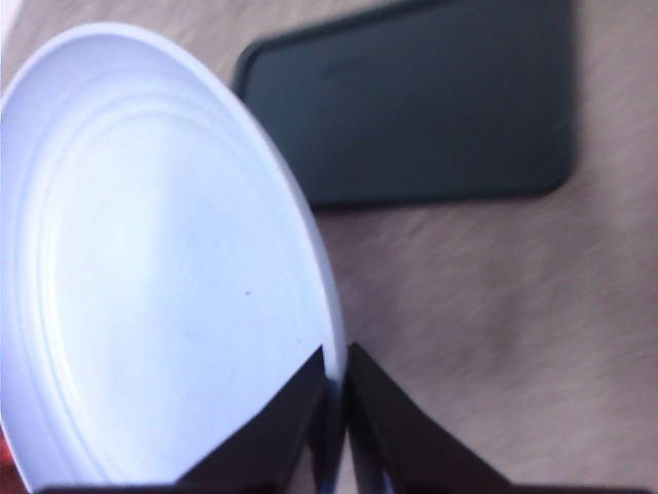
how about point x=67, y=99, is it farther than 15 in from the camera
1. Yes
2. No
2. No
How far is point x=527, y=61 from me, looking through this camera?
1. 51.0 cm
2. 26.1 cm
2. 26.1 cm
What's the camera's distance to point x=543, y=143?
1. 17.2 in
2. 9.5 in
2. 9.5 in
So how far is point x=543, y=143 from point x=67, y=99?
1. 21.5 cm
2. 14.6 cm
1. 21.5 cm
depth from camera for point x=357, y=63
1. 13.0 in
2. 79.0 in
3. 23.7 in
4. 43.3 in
1. 13.0 in
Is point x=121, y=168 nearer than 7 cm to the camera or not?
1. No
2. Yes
1. No
